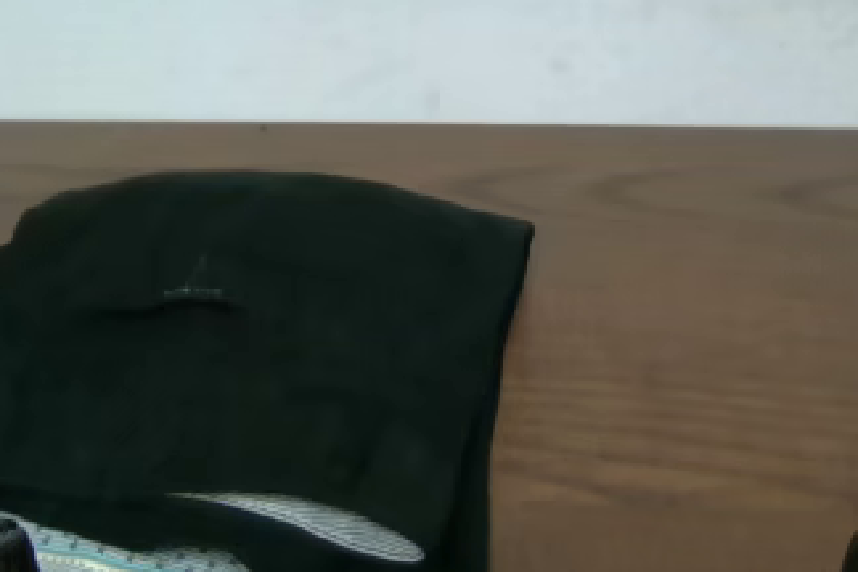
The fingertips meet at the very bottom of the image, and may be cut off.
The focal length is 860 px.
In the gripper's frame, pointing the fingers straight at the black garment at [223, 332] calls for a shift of 3.2 inches to the left and 3.7 inches down.
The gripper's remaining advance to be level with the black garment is 8.1 inches.
